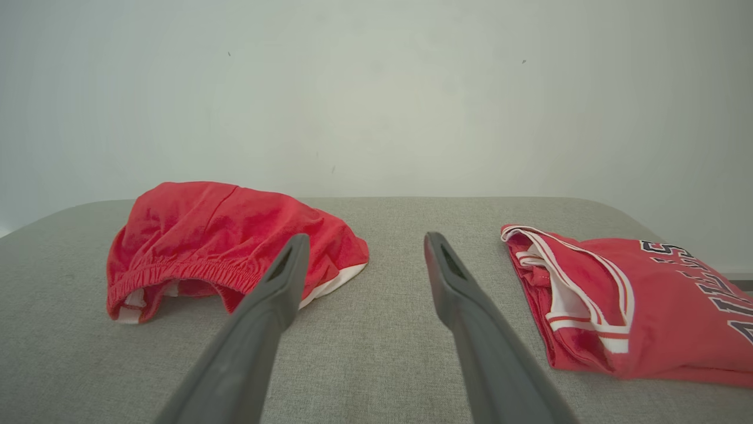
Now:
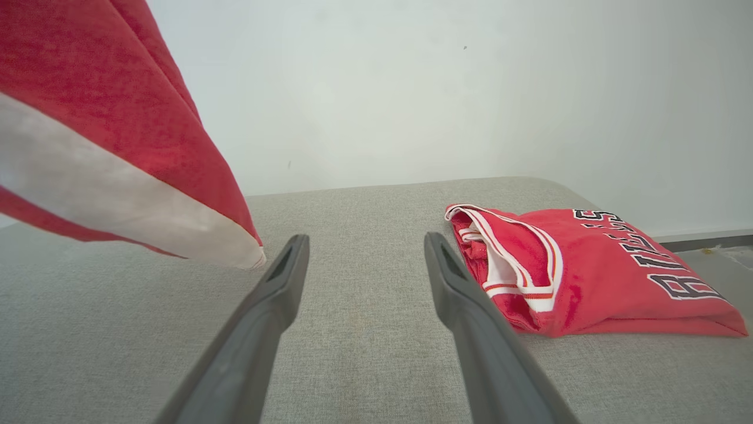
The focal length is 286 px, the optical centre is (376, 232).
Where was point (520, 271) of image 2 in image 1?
[592, 306]
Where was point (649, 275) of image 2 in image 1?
[730, 322]
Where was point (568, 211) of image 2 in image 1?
[635, 241]
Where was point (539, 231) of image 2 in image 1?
[607, 262]
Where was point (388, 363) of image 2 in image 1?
[442, 387]
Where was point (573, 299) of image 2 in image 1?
[646, 340]
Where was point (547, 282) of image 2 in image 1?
[621, 321]
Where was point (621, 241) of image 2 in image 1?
[697, 281]
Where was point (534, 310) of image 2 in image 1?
[609, 350]
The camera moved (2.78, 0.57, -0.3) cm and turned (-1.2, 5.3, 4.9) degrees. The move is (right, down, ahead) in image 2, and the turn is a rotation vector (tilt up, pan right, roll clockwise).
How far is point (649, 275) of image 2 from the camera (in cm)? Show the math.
Same point in image 1: (730, 322)
Lens distortion: too large to triangulate
Estimated depth ≈ 22.4 cm
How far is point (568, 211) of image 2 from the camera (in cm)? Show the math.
Same point in image 1: (635, 241)
Lens distortion: too large to triangulate
Estimated depth ≈ 32.5 cm
